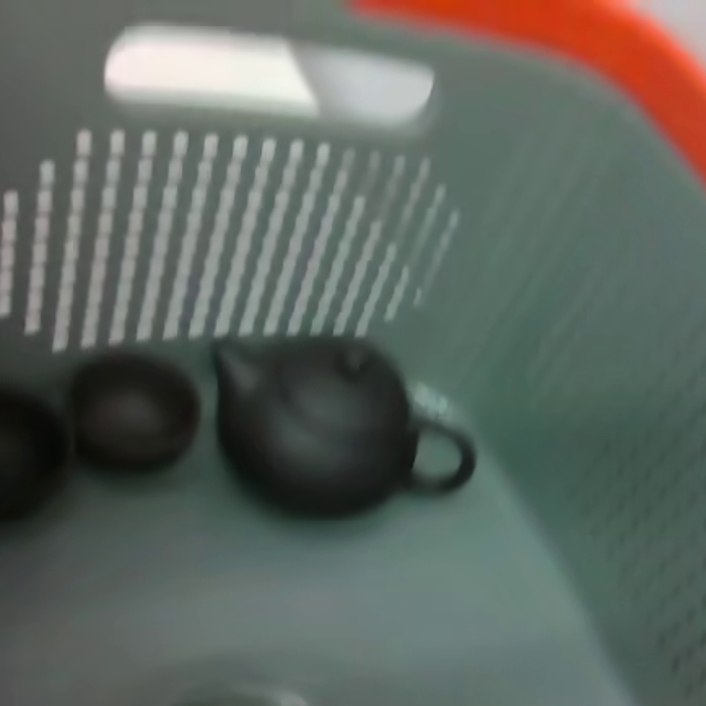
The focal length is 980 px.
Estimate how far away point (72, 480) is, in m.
0.35
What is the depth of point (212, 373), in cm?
39.1
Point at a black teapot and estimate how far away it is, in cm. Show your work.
Position in the image: (321, 431)
Endpoints: (220, 433), (423, 419)
Span in the image = sqrt((423 - 220)^2 + (433 - 419)^2) = 203 px
True span ≈ 7.9 cm
Depth = focal length * true span / span in the image = 980 * 7.9 / 203 = 38.1 cm
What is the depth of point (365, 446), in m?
0.37
